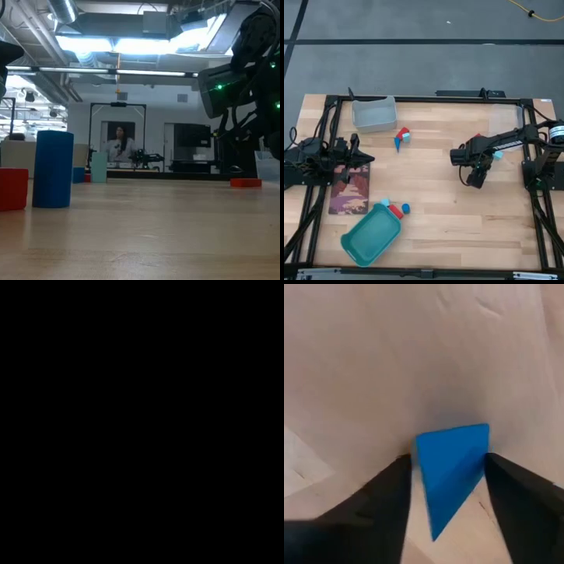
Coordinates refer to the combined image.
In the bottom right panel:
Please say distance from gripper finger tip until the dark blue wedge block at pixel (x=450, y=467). About 1.6 centimetres.
